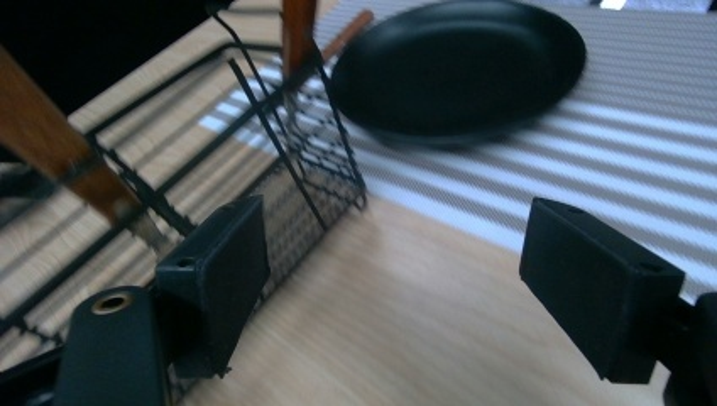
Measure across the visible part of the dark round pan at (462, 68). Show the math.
Actual span ≈ 20.3 cm
Edge pixels: (333, 72), (580, 72)
Span in the image = 580 - 333 = 247 px
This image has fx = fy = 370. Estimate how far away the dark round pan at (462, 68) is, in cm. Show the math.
Depth = focal length · actual span / span in the image = 370 · 20.3 / 247 = 30.4 cm
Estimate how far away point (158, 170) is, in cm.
35.9
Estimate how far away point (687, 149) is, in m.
0.24
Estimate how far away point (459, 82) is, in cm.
32.3
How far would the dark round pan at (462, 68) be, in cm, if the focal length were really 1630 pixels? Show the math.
Depth = focal length · actual span / span in the image = 1630 · 20.3 / 247 = 134.0 cm
